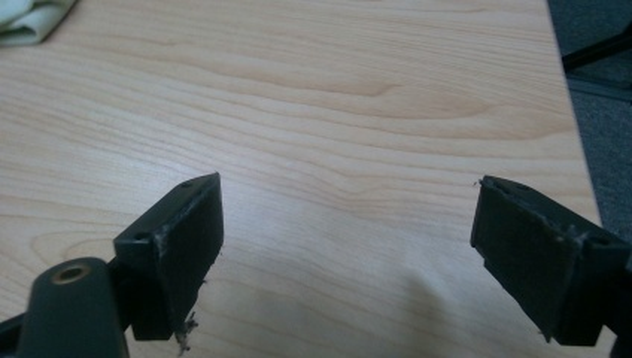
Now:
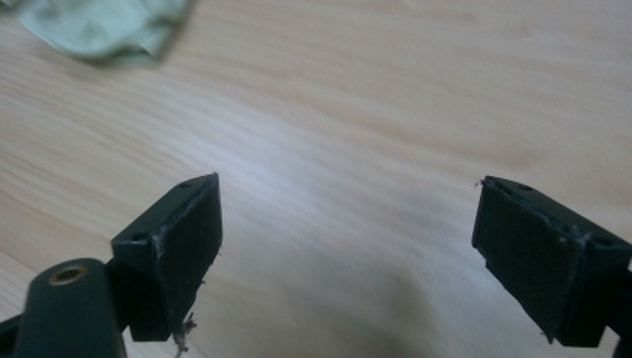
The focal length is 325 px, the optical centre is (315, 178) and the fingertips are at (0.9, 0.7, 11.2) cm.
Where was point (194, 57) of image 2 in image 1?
[85, 35]
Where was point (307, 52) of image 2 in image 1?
[196, 24]
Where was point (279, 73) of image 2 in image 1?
[168, 43]
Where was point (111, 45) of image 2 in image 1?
out of view
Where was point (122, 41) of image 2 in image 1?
[3, 19]
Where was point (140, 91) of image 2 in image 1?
[25, 65]
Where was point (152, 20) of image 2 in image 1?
[37, 1]
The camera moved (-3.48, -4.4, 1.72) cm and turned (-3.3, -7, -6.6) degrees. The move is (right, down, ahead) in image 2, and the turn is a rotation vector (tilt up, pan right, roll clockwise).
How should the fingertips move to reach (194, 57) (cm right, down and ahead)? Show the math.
Same point in image 1: (85, 35)
Lens distortion: small
With the camera's turn undone = (85, 35) rotated by (3.3, 7, 6.6) degrees = (152, 1)
Disparity in y = 1 - 57 = -56 px
Pixels from centre = 1 - 178 = -177 px
Depth = (focal length · move down - pixels from centre · move ahead) / disparity = (325 · (-4.4) - (-177) · 1.72) / (-56) = (-1430 - (-304.44)) / (-56) = -1125.56 / (-56) = 20.1 cm
Right of the camera = (x - centre x) · depth / focal length = (194 - 315) · 20.1 / 325 = -7.5 cm
Down from the camera = (y - centre y) · depth / focal length = (57 - 178) · 20.1 / 325 = -7.5 cm
Offset = (right, down, depth) - fingertips = (-7.5, -7.5, 20.1) - (0.9, 0.7, 11.2) = (-8.4, -8.2, 8.9) cm
Between the fingers? no
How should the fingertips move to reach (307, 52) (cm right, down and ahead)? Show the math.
Same point in image 1: (196, 24)
Lens distortion: small
With the camera's turn undone = (196, 24) rotated by (3.3, 7, 6.6) degrees = (256, -4)
Disparity in y = -4 - 52 = -56 px
Pixels from centre = -4 - 178 = -182 px
Depth = (focal length · move down - pixels from centre · move ahead) / disparity = (325 · (-4.4) - (-182) · 1.72) / (-56) = (-1430 - (-313.04)) / (-56) = -1116.96 / (-56) = 19.9 cm
Right of the camera = (x - centre x) · depth / focal length = (307 - 315) · 19.9 / 325 = -0.5 cm
Down from the camera = (y - centre y) · depth / focal length = (52 - 178) · 19.9 / 325 = -7.7 cm
Offset = (right, down, depth) - fingertips = (-0.5, -7.7, 19.9) - (0.9, 0.7, 11.2) = (-1.4, -8.4, 8.7) cm
Between the fingers? no
